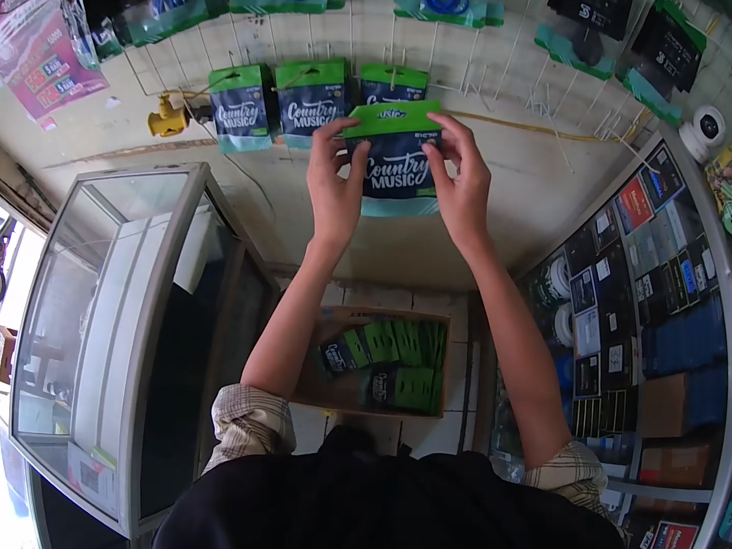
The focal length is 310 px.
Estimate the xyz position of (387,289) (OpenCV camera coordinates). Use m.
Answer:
(0.097, 0.067, 1.394)

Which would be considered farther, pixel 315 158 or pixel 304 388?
pixel 304 388

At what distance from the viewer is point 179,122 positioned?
484mm

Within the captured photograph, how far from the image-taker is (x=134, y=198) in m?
0.817

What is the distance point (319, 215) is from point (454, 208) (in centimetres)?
13.7

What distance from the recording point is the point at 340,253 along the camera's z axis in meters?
0.328

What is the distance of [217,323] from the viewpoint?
702mm

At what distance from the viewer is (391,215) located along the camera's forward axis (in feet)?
1.267

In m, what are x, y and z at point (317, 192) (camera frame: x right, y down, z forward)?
(-0.047, -0.080, 0.296)

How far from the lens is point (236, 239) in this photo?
788 millimetres

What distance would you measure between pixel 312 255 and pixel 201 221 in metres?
0.477

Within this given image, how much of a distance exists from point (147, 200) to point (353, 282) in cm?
89.7

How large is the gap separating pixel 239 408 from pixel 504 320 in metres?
0.293

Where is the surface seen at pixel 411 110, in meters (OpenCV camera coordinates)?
(0.047, -0.162, 0.277)

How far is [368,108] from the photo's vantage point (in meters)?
0.275

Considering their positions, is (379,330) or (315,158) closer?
(315,158)

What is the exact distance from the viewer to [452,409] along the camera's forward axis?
3.998 ft

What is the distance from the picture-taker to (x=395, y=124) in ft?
0.940

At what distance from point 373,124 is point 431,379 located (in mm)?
573

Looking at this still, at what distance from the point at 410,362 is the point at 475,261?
0.475 metres
